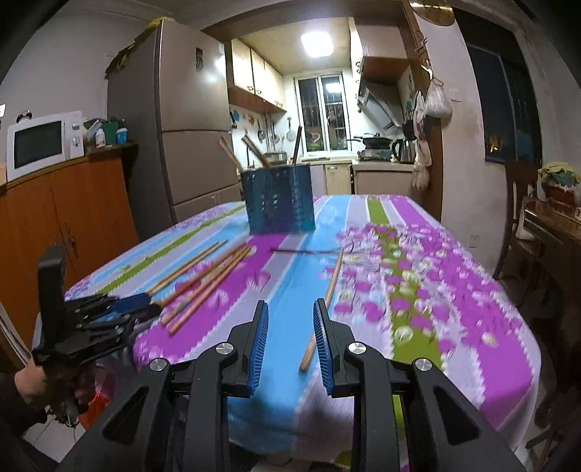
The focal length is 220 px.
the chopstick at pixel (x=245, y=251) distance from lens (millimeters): 396
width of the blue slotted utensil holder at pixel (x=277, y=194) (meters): 0.138
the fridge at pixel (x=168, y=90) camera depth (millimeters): 726
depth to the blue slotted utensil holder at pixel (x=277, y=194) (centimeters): 42.8
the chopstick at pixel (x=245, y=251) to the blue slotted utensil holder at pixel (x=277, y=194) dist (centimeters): 12.8
